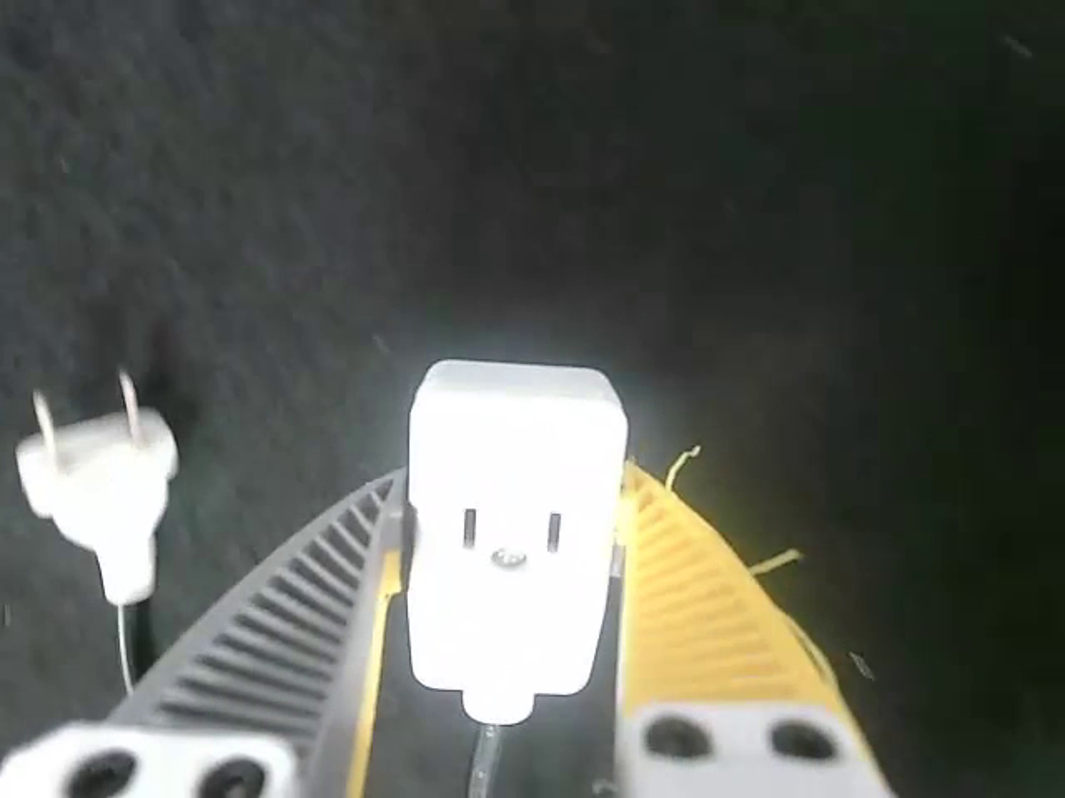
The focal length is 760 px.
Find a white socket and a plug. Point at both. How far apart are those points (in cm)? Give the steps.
White socket: pixel (508, 582), depth ≈ 11.8 cm
Plug: pixel (99, 474), depth ≈ 14.0 cm
Gap across the image ≈ 7.7 cm
Depth gap = 14.0 - 11.8 = 2.2 cm
Straight-line distance = √(gap across the image² + depth gap²) = √(7.7² + 2.2²) = 8.0 cm
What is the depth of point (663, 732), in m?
0.079
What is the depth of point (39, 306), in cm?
13.7
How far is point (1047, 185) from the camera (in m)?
0.127
